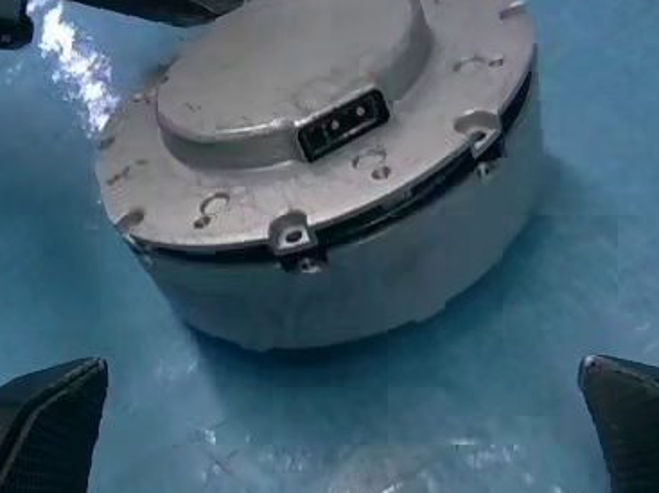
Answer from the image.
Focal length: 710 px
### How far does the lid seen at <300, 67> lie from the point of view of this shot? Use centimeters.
12.5 centimeters or so.

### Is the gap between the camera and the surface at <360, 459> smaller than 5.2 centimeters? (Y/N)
N.

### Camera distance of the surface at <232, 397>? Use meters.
Approximately 0.138 meters.

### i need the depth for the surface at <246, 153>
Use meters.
0.119 meters.

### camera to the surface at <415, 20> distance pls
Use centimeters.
It's roughly 12.5 centimeters from the lens.

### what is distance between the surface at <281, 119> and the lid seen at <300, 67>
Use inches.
Estimated: 0.6 inches.

